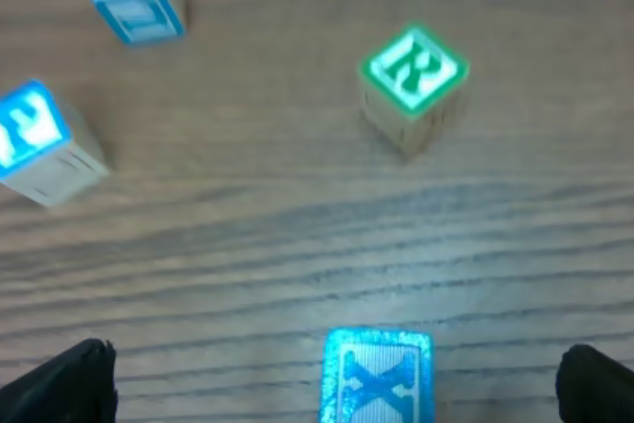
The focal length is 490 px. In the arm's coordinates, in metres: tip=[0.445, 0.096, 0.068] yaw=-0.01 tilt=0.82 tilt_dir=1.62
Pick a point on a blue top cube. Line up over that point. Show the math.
Blue top cube: pixel (376, 411)
Going straight down, the gripper lands at: (360, 373)
Error right in the picture ~ 0.004 m
Error up in the picture ~ -0.010 m
Picture right, in the arm's axes = (cos(yaw), sin(yaw)) = (cos(-0.01), sin(-0.01)) = (1.000, -0.010)
Picture up, in the arm's axes = (-sin(yaw), cos(yaw)) = (0.010, 1.000)
Move = error right * picture right + error up * picture up = 0.004 * (1.000, -0.010) + (-0.010) * (0.010, 1.000) = (0.004, -0.010) m
New position = tip + move = (0.445, 0.096) + (0.004, -0.010) = (0.449, 0.086) m
Distance to move = sqrt(0.004**2 + (-0.010)**2) = 0.011 m
Lined up to begin with (within 0.02 m)? 0.011 < 0.02, so yes
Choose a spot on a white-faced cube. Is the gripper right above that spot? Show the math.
White-faced cube: pixel (41, 152)
Going straight down, the gripper lands at: (360, 373)
Error right in the picture ~ -0.113 m
Error up in the picture ~ 0.071 m
Picture right, in the arm's axes = (cos(yaw), sin(yaw)) = (cos(-0.01), sin(-0.01)) = (1.000, -0.010)
Picture up, in the arm's axes = (-sin(yaw), cos(yaw)) = (0.010, 1.000)
Move = error right * picture right + error up * picture up = -0.113 * (1.000, -0.010) + 0.071 * (0.010, 1.000) = (-0.112, 0.072) m
New position = tip + move = (0.445, 0.096) + (-0.112, 0.072) = (0.333, 0.168) m
Distance to move = sqrt((-0.112)**2 + 0.072**2) = 0.133 m
Lined up (within 0.02 m)? 0.133 >= 0.02, so no
